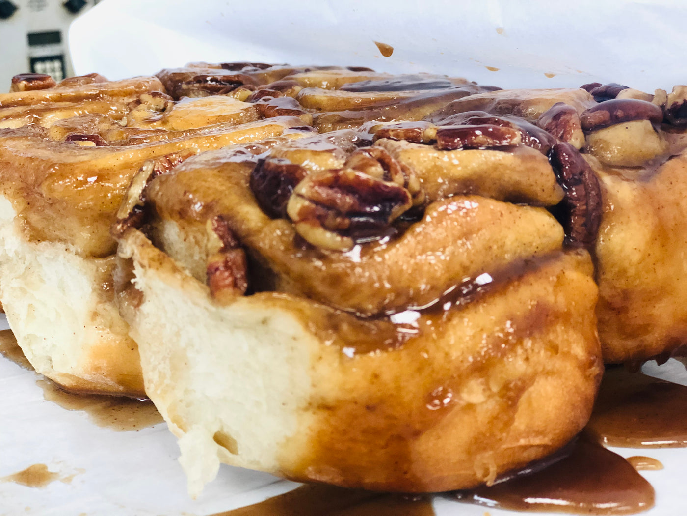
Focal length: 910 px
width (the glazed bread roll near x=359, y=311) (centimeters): 9.5
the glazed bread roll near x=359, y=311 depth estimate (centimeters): 17.5
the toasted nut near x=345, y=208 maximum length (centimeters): 2.4
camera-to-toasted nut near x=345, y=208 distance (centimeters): 17.0
